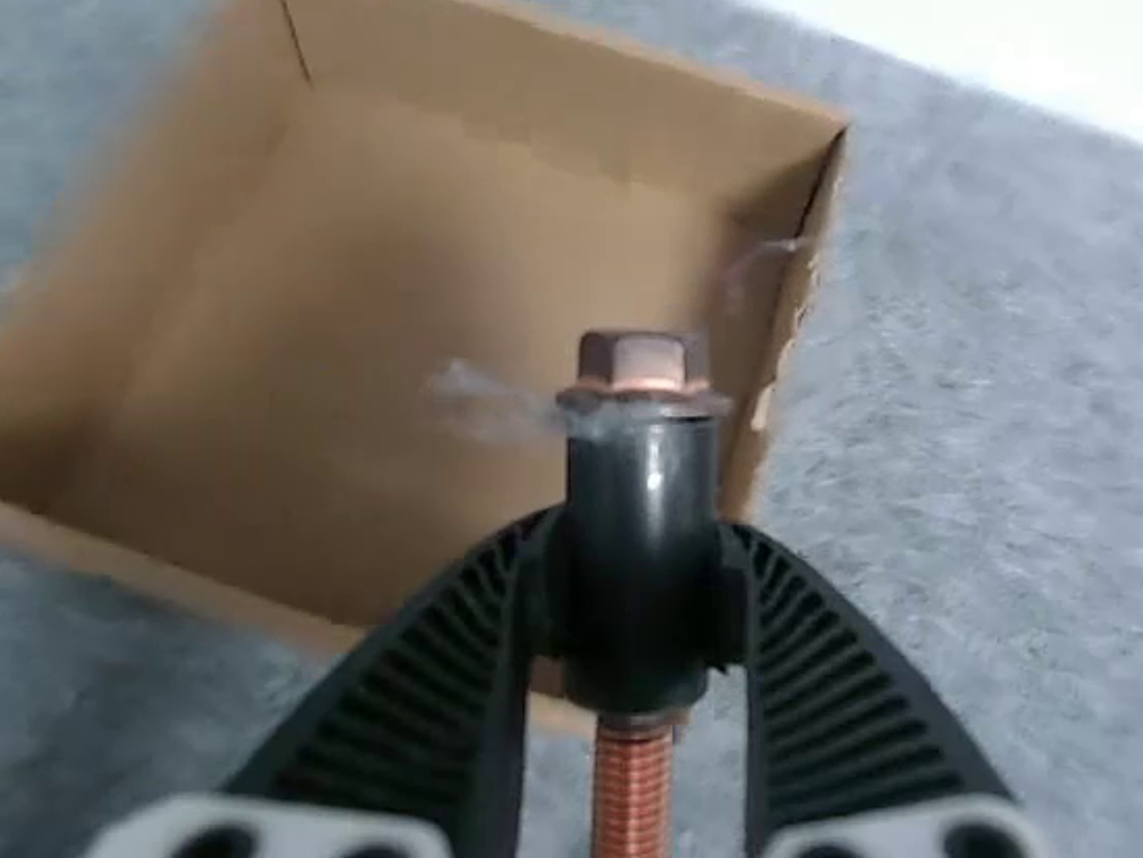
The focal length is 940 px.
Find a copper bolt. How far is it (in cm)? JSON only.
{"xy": [633, 754], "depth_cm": 11.9}
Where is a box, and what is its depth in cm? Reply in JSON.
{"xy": [394, 175], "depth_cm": 28.0}
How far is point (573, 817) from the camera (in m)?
0.212
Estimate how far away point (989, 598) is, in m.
0.245
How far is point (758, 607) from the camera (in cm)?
11.2
